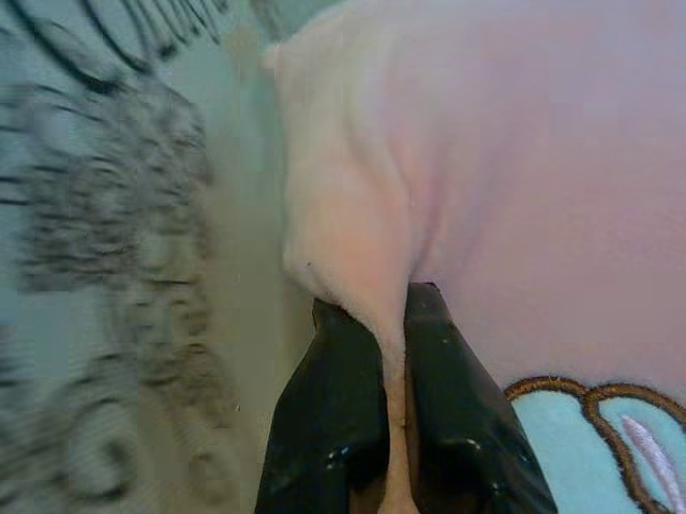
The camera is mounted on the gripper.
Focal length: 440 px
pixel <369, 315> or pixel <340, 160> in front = pixel <369, 315>
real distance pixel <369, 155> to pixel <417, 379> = 2 in
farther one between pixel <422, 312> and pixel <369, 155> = pixel <369, 155>
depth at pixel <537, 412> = 4 in
